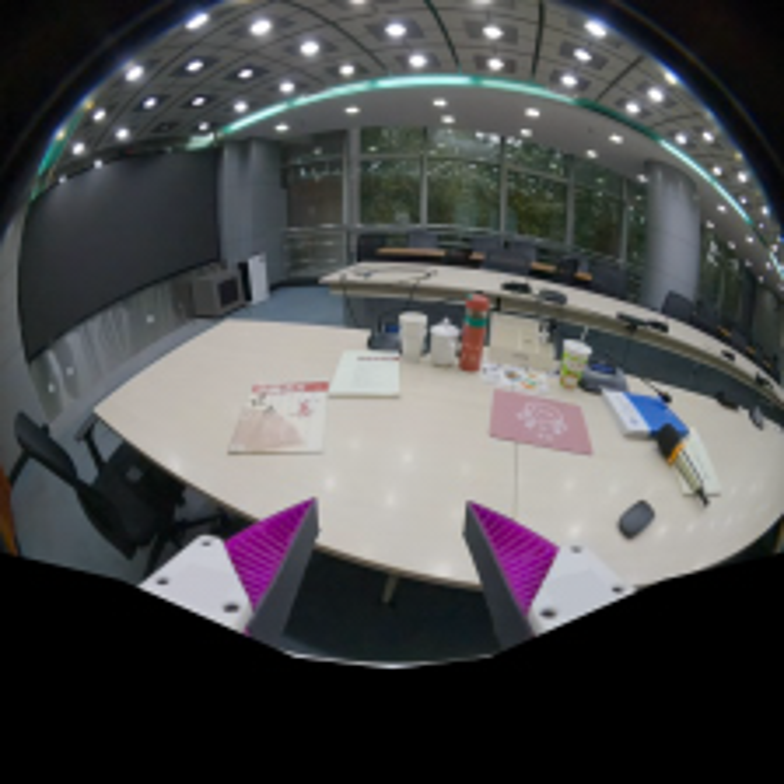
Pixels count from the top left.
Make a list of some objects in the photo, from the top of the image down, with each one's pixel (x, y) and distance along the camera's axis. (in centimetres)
black office chair: [418, 239], 420.9 cm
black office chair: [369, 246], 418.5 cm
black office chair: [523, 250], 408.4 cm
black office chair: [498, 260], 266.4 cm
black office chair: [565, 271], 264.1 cm
black office chair: [610, 281], 267.6 cm
red thermos bottle: [477, 309], 80.1 cm
white lidded mug: [411, 323], 86.9 cm
white lidded mug: [442, 337], 86.3 cm
white paper cup: [575, 355], 74.9 cm
white notebook: [362, 372], 86.7 cm
red mouse pad: [516, 418], 69.9 cm

